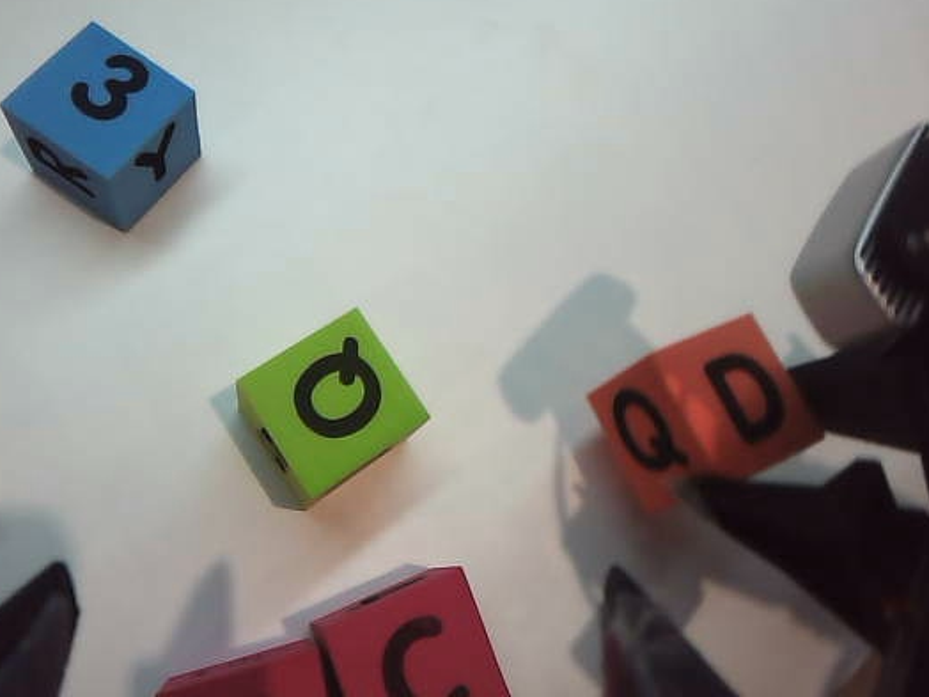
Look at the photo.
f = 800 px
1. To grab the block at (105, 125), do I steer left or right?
Left.
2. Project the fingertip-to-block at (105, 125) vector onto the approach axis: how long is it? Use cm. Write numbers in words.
Twenty-three centimetres.
